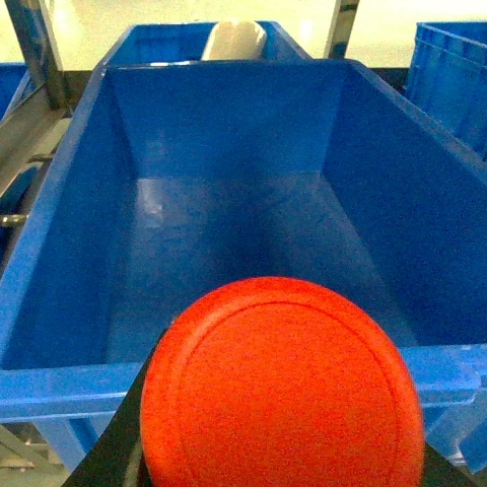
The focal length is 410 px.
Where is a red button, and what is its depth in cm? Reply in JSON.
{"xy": [282, 387], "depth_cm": 5.9}
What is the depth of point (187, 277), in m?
0.494
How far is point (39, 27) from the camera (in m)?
0.887
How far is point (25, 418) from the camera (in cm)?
18.4
